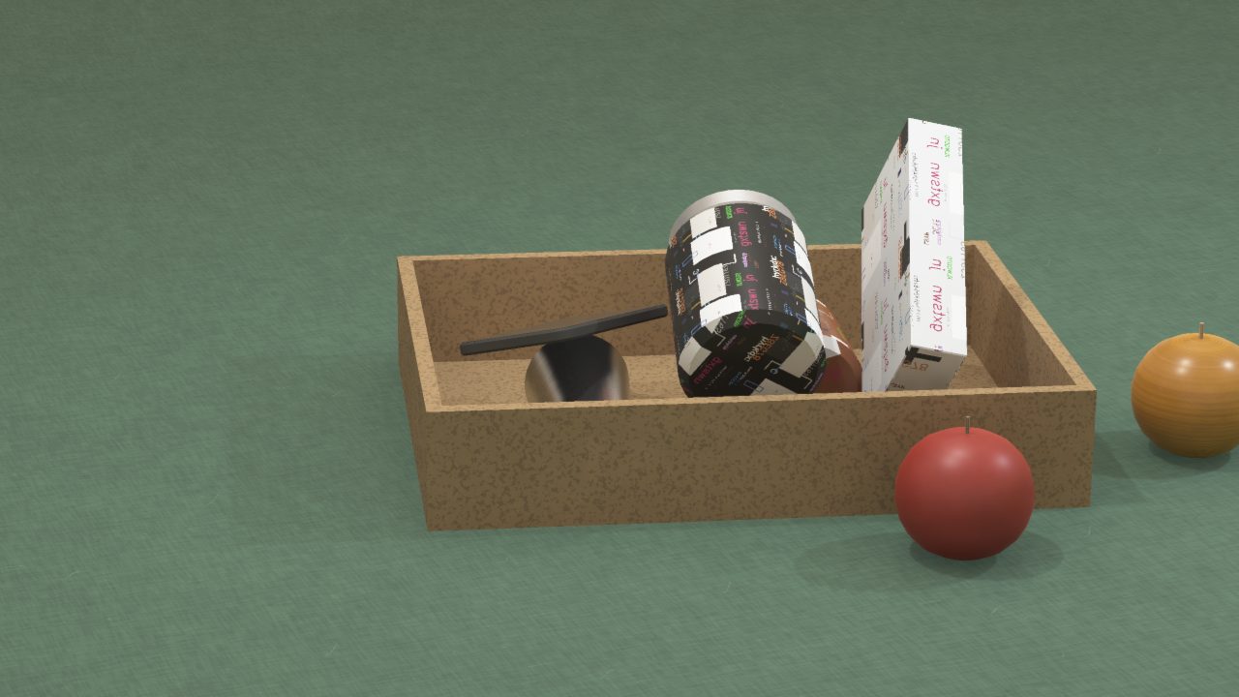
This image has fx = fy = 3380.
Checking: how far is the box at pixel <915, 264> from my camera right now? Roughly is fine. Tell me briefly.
Its depth is about 2.0 metres.
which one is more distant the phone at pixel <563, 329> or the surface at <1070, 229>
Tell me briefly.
I'd go with the surface at <1070, 229>.
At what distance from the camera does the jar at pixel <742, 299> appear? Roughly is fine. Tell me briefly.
The camera is 2.0 metres from the jar at pixel <742, 299>.
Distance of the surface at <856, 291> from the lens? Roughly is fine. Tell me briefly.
The surface at <856, 291> sits about 2.3 metres away.
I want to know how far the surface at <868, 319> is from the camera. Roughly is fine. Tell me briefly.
Roughly 2.1 metres.
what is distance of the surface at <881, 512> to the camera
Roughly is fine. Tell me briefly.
It's 2.0 metres away.
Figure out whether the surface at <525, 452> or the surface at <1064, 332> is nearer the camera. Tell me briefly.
Should be the surface at <525, 452>.
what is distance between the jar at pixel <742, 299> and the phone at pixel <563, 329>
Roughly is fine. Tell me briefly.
Approximately 0.1 metres.
